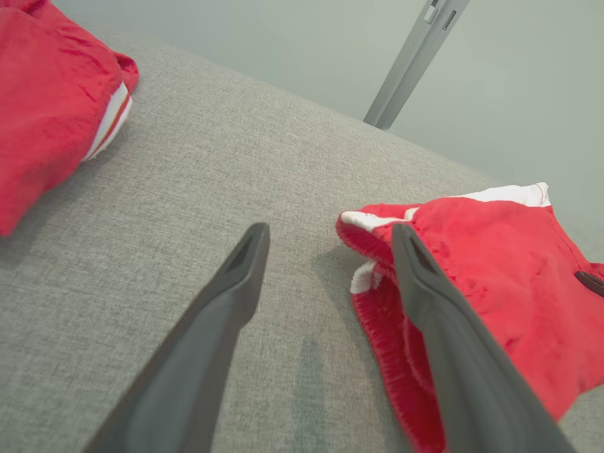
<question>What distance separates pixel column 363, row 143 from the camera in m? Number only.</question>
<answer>0.311</answer>
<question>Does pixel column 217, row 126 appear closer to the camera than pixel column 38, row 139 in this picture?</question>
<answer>no</answer>
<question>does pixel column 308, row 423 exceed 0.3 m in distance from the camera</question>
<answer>no</answer>
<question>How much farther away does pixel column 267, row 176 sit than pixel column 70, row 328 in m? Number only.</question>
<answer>0.092</answer>
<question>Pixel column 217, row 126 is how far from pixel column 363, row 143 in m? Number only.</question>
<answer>0.150</answer>
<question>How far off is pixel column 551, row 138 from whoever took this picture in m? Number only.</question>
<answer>0.663</answer>
